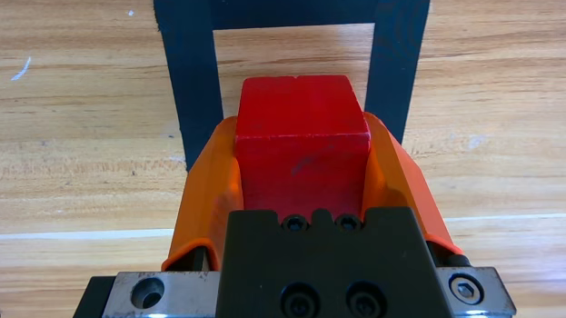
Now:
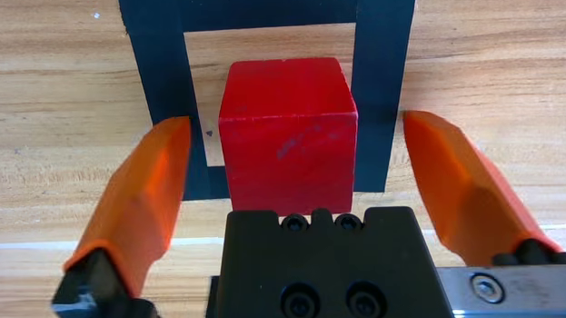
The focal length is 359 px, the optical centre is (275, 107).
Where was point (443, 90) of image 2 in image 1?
[452, 87]
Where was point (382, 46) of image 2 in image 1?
[398, 45]
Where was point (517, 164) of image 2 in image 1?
[517, 157]
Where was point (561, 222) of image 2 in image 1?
[556, 211]
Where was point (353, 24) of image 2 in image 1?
[372, 25]
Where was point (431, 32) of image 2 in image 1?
[444, 32]
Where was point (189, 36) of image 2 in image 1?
[218, 34]
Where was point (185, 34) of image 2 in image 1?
[215, 31]
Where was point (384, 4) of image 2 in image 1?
[402, 6]
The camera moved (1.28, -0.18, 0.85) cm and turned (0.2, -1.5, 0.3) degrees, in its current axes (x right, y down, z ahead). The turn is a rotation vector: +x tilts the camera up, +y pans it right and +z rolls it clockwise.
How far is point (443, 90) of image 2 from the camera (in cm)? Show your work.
Match in image 1: (452, 87)
Lens distortion: small
With the camera's turn undone = (452, 87) rotated by (-0.2, 1.5, -0.3) degrees = (464, 87)
Disparity in x = 464 - 443 = 21 px
Pixels from centre = 464 - 275 = 189 px
Depth = (focal length · move right - pixels from centre · move ahead) / disparity = (359 · 1.28 - 189 · 0.85) / 21 = (459.52 - 160.65) / 21 = 298.87 / 21 = 14.2 cm
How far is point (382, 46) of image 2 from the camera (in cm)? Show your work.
Match in image 1: (398, 45)
Lens distortion: small
With the camera's turn undone = (398, 45) rotated by (-0.2, 1.5, -0.3) degrees = (408, 45)
Disparity in x = 408 - 382 = 26 px
Pixels from centre = 408 - 275 = 133 px
Depth = (focal length · move right - pixels from centre · move ahead) / disparity = (359 · 1.28 - 133 · 0.85) / 26 = (459.52 - 113.05) / 26 = 346.47 / 26 = 13.3 cm
